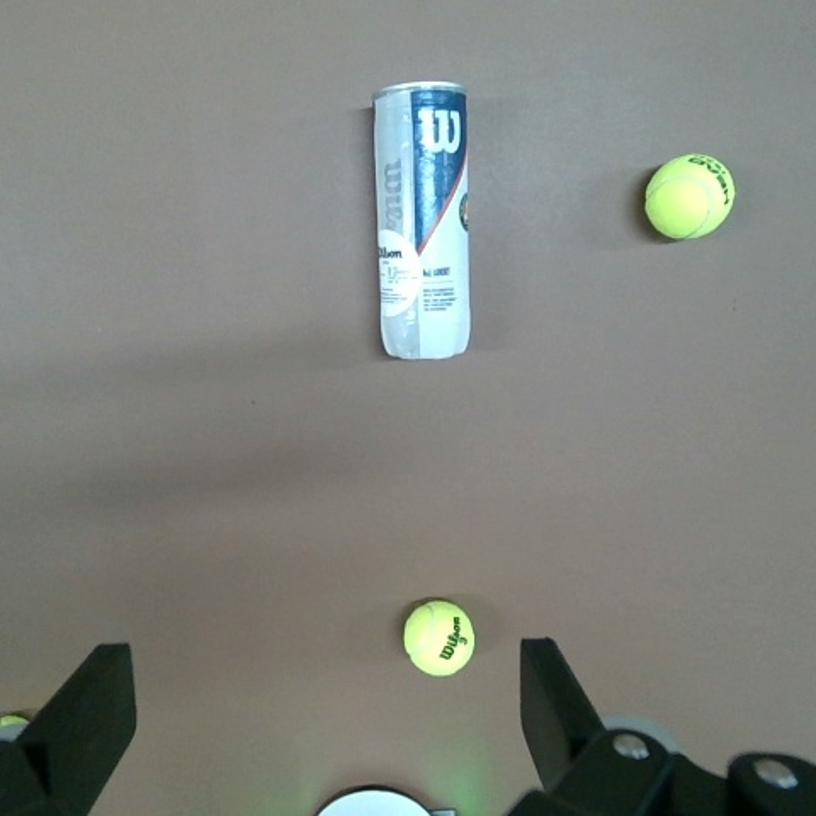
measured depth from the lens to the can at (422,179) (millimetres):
501
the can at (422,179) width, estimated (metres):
0.070
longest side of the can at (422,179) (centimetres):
20.7
